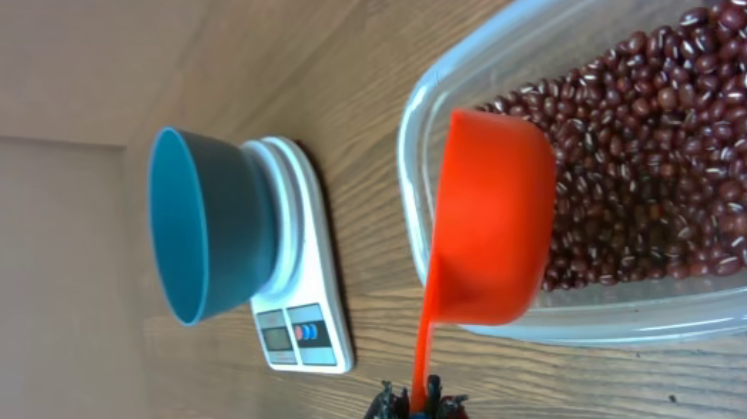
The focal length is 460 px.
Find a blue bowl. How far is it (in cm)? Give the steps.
Location: (211, 200)
Endpoints: (213, 138), (213, 315)
Size in the image = 315 − 138 = 177 px
True size ≈ 14.0 cm
Distance from the camera = focal length × true size ÷ size in the image = 460 × 14.0 ÷ 177 = 36.4 cm
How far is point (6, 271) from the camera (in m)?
0.89
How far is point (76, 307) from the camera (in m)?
0.96
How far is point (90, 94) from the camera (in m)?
0.76
